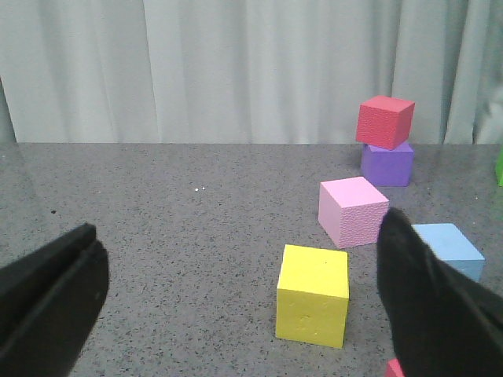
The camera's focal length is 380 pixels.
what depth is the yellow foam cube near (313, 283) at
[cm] Around 33.2 cm.
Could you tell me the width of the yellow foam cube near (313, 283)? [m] Around 0.059 m.
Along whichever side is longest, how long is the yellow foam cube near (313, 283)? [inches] Around 3.2 in.
